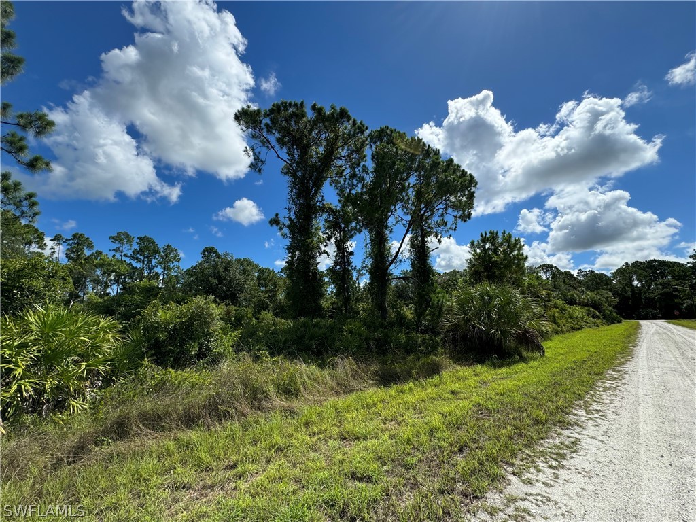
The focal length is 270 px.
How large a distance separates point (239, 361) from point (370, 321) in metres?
7.72

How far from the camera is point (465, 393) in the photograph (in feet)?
19.5

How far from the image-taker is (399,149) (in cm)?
1683

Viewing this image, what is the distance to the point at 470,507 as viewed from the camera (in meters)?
2.53

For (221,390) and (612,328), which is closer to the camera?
(221,390)

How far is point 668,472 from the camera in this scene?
9.93 feet

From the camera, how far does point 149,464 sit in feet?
11.1

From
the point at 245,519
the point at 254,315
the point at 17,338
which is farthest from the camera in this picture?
the point at 254,315

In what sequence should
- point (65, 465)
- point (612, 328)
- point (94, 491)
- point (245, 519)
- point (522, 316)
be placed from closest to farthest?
point (245, 519)
point (94, 491)
point (65, 465)
point (522, 316)
point (612, 328)

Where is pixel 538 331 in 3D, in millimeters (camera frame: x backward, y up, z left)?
(-11664, -3006, -8146)

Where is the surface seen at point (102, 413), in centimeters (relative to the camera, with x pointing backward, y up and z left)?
(-474, -265, 426)

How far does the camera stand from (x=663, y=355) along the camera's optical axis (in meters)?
10.4

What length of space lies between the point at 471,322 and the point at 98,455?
443 inches

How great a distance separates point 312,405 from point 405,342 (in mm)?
6693

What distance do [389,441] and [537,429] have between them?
227cm

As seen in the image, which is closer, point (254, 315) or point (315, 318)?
point (315, 318)

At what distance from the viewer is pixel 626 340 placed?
14.7 meters

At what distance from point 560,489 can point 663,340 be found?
20.4 metres

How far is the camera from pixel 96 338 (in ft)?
19.5

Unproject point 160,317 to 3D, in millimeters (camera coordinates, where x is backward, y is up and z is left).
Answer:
(-7859, -1614, 5411)

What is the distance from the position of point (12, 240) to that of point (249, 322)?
19.4 m

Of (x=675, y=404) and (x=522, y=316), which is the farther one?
(x=522, y=316)

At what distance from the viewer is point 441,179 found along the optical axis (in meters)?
16.4
